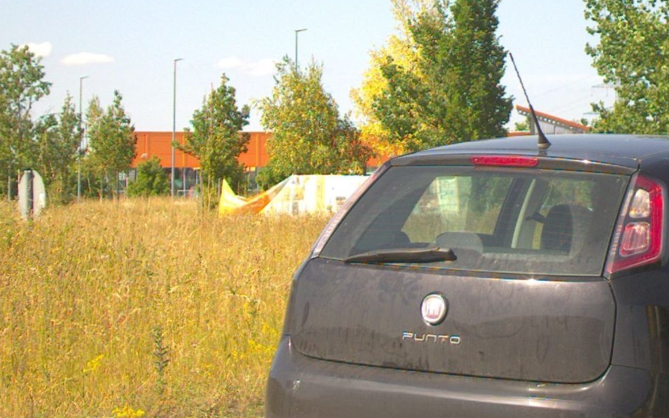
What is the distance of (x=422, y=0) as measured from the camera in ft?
244

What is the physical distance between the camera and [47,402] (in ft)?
34.4

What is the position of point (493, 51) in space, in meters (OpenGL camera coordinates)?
(3.80, 3.74, -56.17)

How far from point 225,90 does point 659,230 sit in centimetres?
7127

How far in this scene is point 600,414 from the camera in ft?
22.7

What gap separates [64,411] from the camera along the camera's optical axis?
10890 millimetres

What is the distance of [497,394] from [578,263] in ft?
1.55

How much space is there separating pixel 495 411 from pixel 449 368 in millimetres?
264

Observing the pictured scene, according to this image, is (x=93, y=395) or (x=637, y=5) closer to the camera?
(x=93, y=395)

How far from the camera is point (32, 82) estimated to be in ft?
236

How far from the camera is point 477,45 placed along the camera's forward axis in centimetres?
5614

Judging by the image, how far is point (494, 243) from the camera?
28.9 ft

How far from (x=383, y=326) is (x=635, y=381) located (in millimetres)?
816

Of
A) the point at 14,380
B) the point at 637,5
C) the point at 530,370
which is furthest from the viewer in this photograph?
the point at 637,5

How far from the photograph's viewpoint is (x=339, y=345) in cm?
738

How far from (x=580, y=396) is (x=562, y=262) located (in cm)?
41

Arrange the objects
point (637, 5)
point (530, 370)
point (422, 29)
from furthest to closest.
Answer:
point (422, 29)
point (637, 5)
point (530, 370)

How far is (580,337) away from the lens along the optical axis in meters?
6.97

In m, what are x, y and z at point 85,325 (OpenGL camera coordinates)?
(-1.49, -0.69, -14.11)

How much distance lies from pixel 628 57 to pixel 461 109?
13.3 meters

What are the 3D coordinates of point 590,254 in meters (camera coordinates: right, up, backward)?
(0.79, -0.14, -7.22)

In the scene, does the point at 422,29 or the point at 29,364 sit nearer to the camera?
the point at 29,364
